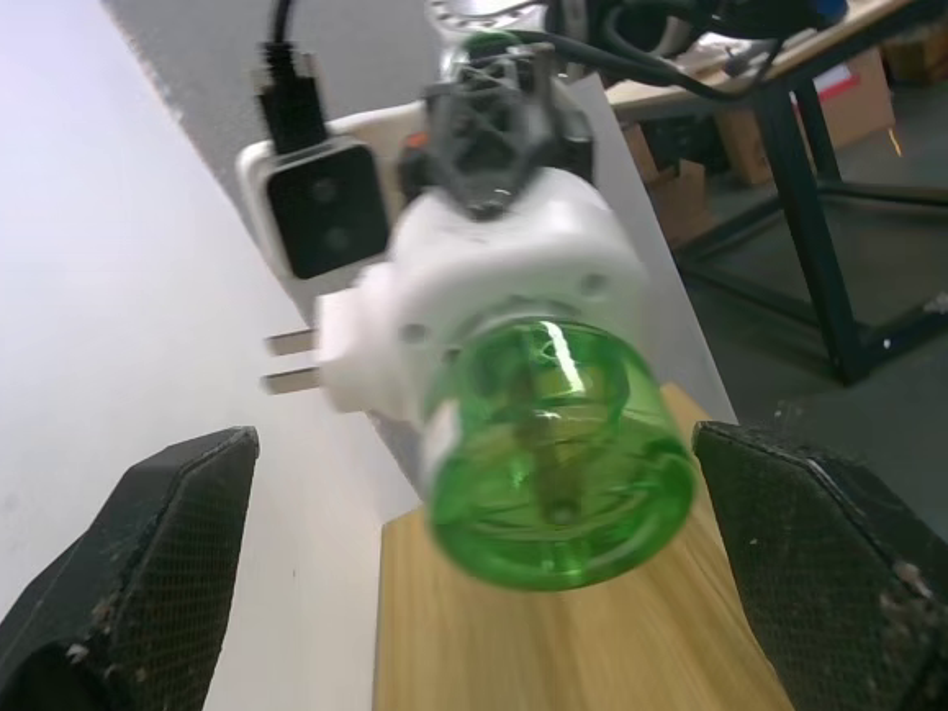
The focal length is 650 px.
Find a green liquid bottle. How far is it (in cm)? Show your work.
Location: (560, 467)
Edges: (559, 320), (559, 588)
Apparent size = 588 − 320 = 268 px
True size ≈ 4.9 cm
Depth = focal length × true size ÷ apparent size = 650 × 4.9 ÷ 268 = 11.9 cm
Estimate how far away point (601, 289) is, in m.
0.127
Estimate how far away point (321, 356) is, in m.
0.142
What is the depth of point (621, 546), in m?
0.115
